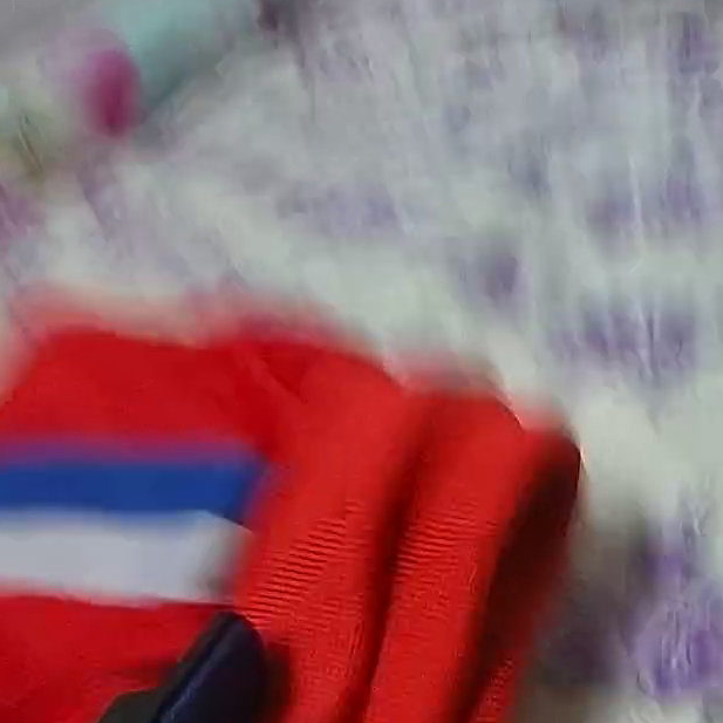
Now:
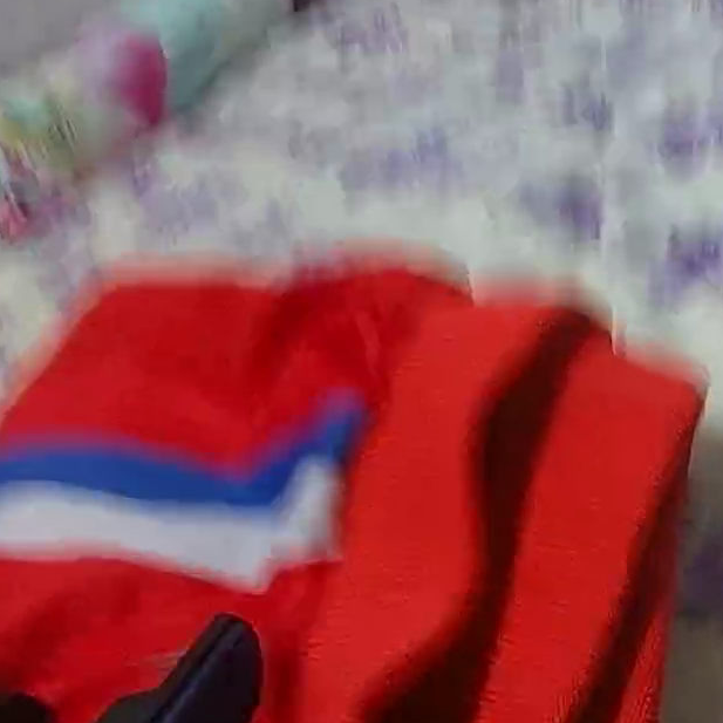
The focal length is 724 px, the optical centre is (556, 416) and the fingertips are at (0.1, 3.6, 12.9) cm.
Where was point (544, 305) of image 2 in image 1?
[455, 373]
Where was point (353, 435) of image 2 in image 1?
[270, 492]
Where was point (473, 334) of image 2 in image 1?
[390, 403]
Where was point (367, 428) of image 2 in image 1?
[284, 487]
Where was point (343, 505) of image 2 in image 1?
[256, 556]
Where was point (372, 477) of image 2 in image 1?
[287, 534]
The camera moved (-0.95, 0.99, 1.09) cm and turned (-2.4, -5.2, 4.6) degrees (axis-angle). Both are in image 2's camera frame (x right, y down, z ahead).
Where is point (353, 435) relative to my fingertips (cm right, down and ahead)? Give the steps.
In image 1: (270, 492)
Lens distortion: too large to triangulate
Depth by eye ≈ 13.3 cm
Right of the camera = (x − centre x) × depth ÷ focal length = (353 − 556) × 13.3 ÷ 724 = -3.7 cm
Down from the camera = (y − centre y) × depth ÷ focal length = (435 − 416) × 13.3 ÷ 724 = 0.3 cm
From the fingertips = (right, down, depth) − fingertips = (-3.7, 0.3, 13.3) − (0.1, 3.6, 12.9) = (-3.8, -3.3, 0.4) cm
Is that point where the fingertips would close? no
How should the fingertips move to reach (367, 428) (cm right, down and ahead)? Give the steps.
In image 1: (284, 487)
Lens distortion: too large to triangulate
Depth by eye ≈ 13.3 cm
Right of the camera = (x − centre x) × depth ÷ focal length = (367 − 556) × 13.3 ÷ 724 = -3.5 cm
Down from the camera = (y − centre y) × depth ÷ focal length = (428 − 416) × 13.3 ÷ 724 = 0.2 cm
From the fingertips = (right, down, depth) − fingertips = (-3.5, 0.2, 13.3) − (0.1, 3.6, 12.9) = (-3.6, -3.4, 0.4) cm
Is that point where the fingertips would close? no
